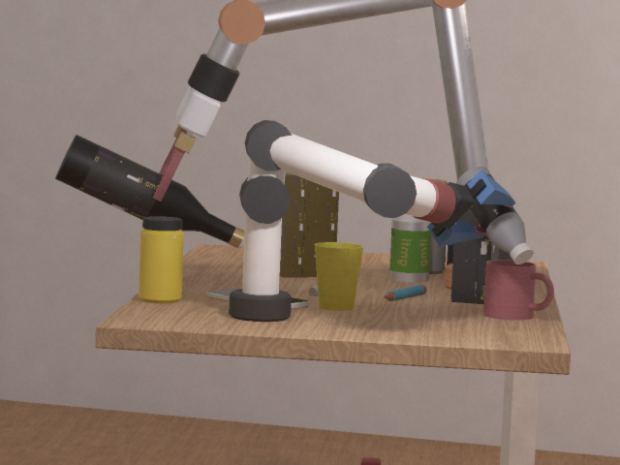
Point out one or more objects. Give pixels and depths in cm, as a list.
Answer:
- jar [161, 260]: 279.2 cm
- cup [337, 274]: 279.7 cm

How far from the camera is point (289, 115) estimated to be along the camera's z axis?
20.540ft

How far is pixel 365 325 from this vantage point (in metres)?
2.692

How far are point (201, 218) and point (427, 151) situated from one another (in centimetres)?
319.8

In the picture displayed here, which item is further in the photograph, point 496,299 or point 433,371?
point 433,371

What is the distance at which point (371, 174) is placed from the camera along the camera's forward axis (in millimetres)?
2531

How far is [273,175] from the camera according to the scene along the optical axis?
267.5 cm

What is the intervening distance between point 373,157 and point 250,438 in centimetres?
97.1

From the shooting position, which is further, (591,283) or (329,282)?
(591,283)

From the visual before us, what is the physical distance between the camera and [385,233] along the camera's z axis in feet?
20.423

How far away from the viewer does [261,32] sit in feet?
9.676

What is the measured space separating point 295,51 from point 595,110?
0.969 meters

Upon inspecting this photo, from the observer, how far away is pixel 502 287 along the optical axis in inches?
109.78

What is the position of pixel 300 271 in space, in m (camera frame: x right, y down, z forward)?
(-0.015, 0.063, 3.139)

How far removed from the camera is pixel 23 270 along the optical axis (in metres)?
6.532

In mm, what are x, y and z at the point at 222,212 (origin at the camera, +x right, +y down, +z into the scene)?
(-285, -64, 6346)

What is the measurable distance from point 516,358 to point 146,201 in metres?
0.714

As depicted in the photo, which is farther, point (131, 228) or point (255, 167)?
point (131, 228)
